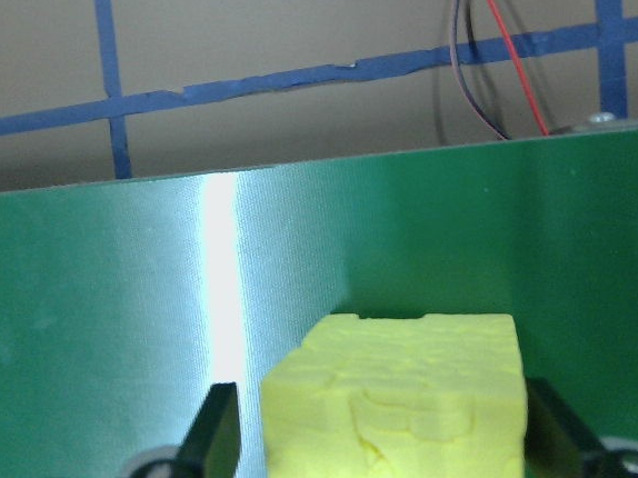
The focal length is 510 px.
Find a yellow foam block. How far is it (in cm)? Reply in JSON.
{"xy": [377, 397], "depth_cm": 12.1}
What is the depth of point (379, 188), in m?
0.171
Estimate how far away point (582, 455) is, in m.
0.104
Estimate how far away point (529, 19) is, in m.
0.216
